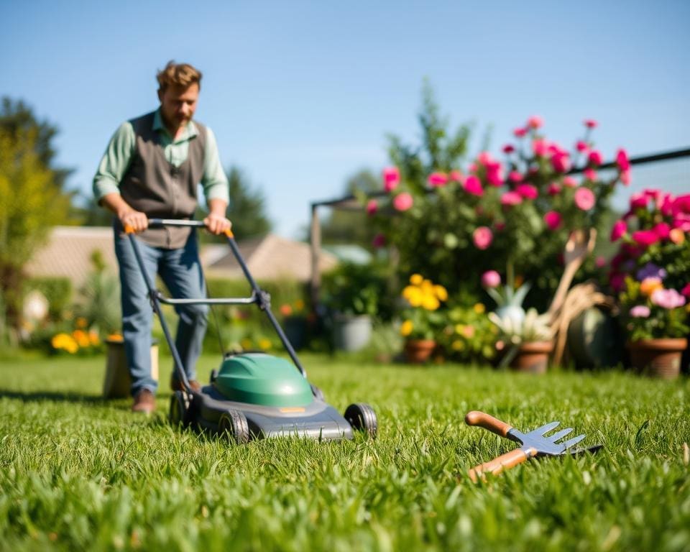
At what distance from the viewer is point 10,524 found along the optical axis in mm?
1597

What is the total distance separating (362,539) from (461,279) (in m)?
6.03

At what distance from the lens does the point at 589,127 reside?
6477mm

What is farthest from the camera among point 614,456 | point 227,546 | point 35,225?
point 35,225

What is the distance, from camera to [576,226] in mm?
6188

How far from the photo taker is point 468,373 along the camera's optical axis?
5477 millimetres

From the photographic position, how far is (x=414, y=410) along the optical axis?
3.35 metres

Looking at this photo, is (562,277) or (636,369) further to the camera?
(562,277)

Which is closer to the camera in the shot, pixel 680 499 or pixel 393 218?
pixel 680 499

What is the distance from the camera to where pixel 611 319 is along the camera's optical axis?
5570 mm

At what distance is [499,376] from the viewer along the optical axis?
514 centimetres

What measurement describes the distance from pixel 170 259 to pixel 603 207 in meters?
4.16

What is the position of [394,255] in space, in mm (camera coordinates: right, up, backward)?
(794, 330, -10758)

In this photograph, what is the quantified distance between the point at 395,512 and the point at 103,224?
5707 cm

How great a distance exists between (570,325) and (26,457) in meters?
4.57

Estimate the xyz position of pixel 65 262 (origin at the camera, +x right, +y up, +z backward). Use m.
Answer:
(-13.58, 0.65, -32.44)

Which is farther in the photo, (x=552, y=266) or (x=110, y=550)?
(x=552, y=266)

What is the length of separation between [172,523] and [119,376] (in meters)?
3.09

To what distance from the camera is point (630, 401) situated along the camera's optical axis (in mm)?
3463

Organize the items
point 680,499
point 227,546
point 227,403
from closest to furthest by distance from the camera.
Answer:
1. point 227,546
2. point 680,499
3. point 227,403

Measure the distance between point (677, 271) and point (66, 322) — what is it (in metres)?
8.82

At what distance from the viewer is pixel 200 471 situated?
2.02 m

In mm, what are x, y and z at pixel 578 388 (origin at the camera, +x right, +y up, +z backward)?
(1460, -704, -4176)
